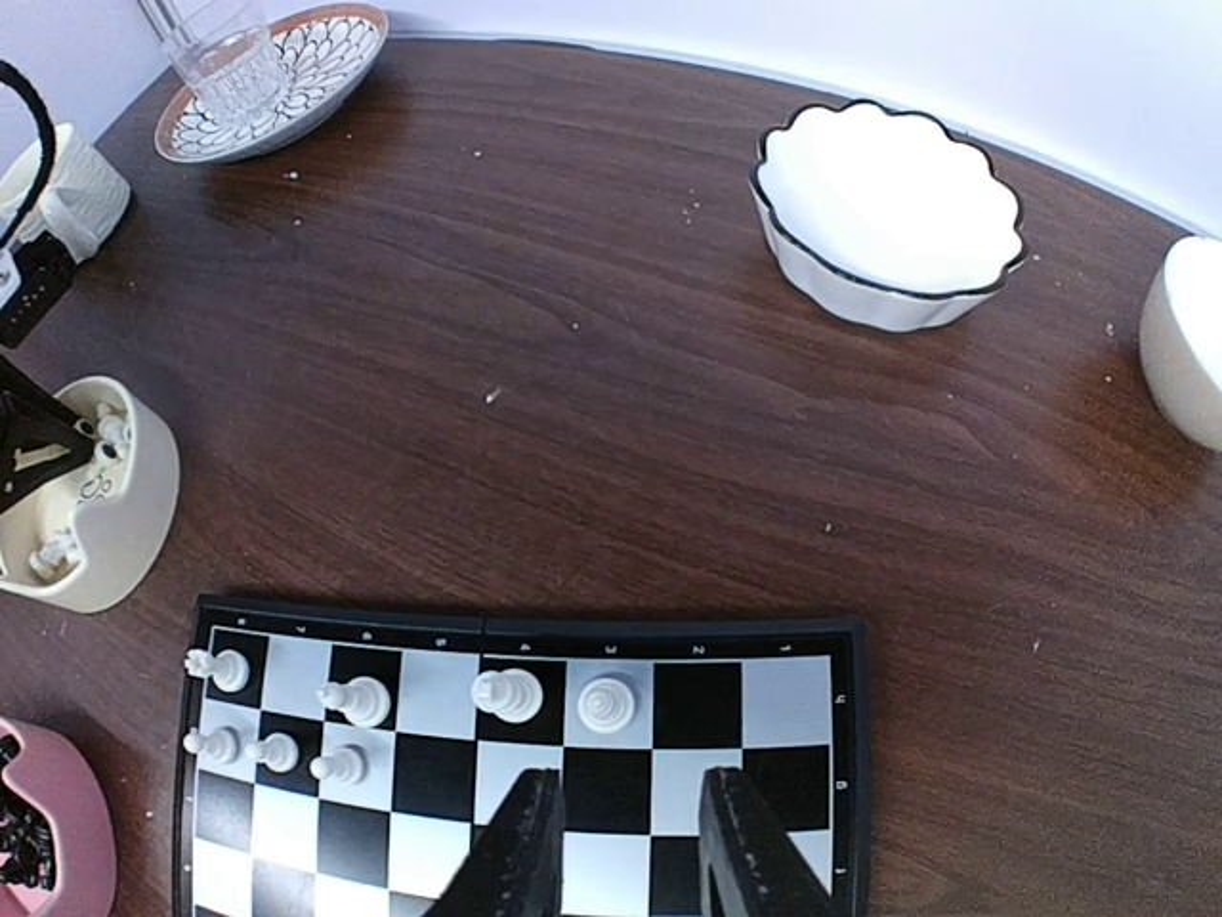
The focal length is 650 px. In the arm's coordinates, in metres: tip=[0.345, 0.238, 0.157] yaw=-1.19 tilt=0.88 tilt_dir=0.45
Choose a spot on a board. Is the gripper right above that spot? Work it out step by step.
Board: at (760, 698)
Where the gripper would land: (661, 773)
Offset right in the picture ≈ 0.036 m
Offset up in the picture ≈ 0.025 m
Picture right, in the arm's axes = (cos(yaw), sin(yaw)) = (cos(-1.19), sin(-1.19)) = (0.372, -0.928)
Picture up, in the arm's axes = (-sin(yaw), cos(yaw)) = (0.928, 0.372)
Move = offset right · picture right + offset up · picture up = 0.036 · (0.372, -0.928) + 0.025 · (0.928, 0.372) = (0.037, -0.024) m
Goal = tip + move = (0.345, 0.238) + (0.037, -0.024) = (0.382, 0.214) m
Distance to move = √(0.037² + (-0.024)²) = 0.044 m
Lined up (within 0.02 m)? 0.044 ≥ 0.02, so no
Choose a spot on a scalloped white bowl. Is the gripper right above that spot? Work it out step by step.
Scalloped white bowl: at (888, 218)
Where the gripper would land: (661, 773)
Offset right in the picture ≈ 0.132 m
Offset up in the picture ≈ 0.256 m
Picture right, in the arm's axes = (cos(yaw), sin(yaw)) = (cos(-1.19), sin(-1.19)) = (0.372, -0.928)
Picture up, in the arm's axes = (-sin(yaw), cos(yaw)) = (0.928, 0.372)
Move = offset right · picture right + offset up · picture up = 0.132 · (0.372, -0.928) + 0.256 · (0.928, 0.372) = (0.287, -0.027) m
Goal = tip + move = (0.345, 0.238) + (0.287, -0.027) = (0.632, 0.211) m
Distance to move = √(0.287² + (-0.027)²) = 0.288 m
Lined up (within 0.02 m)? 0.288 ≥ 0.02, so no
